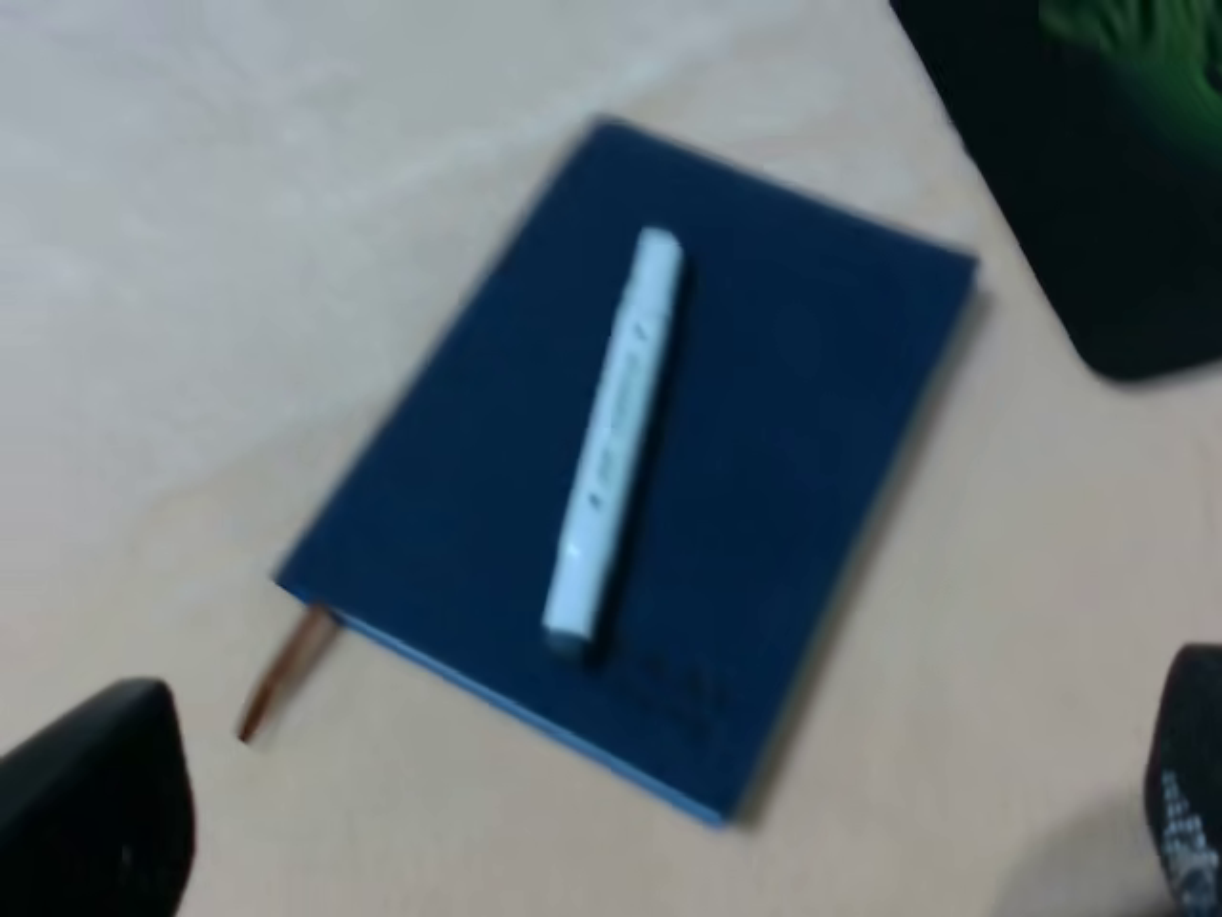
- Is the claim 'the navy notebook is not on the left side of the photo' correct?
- yes
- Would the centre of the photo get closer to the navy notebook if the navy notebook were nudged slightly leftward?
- yes
